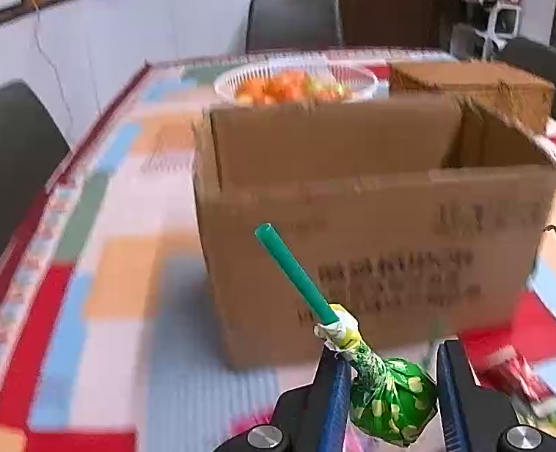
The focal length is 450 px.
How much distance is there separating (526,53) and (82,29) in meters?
1.774

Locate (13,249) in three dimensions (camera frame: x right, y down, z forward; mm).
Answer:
(-328, 25, 482)

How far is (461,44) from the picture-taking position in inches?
85.98

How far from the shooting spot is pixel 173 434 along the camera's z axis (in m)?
0.285

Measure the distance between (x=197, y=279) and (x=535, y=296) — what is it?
31.4 centimetres

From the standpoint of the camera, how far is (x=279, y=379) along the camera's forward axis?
1.041 ft

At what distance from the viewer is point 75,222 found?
51.6cm

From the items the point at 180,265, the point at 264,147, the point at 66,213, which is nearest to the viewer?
the point at 264,147

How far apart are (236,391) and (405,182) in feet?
0.624

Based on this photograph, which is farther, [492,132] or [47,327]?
[47,327]

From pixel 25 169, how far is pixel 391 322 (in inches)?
33.39

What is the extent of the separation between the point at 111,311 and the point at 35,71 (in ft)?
4.506

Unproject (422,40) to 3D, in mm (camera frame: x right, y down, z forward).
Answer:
(808, -1118, 2430)

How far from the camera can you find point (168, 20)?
1.883m

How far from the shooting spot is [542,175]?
0.242 meters

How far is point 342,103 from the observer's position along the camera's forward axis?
360mm

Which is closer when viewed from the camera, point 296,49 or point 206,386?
point 206,386

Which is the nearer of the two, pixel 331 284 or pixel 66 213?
pixel 331 284

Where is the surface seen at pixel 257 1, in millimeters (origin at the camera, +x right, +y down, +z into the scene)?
(-125, -901, 1675)

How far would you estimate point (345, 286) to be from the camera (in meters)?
0.280

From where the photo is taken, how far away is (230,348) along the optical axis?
30.8 cm

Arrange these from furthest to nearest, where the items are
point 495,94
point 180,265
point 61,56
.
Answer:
point 61,56, point 495,94, point 180,265

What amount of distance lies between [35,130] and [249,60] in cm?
57.6
